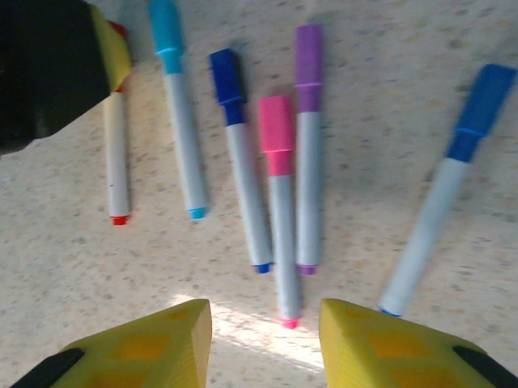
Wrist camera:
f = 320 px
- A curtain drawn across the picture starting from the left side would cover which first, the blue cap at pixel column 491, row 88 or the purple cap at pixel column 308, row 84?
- The purple cap
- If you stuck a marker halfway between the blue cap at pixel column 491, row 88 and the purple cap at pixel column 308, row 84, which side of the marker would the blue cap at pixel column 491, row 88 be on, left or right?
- Right
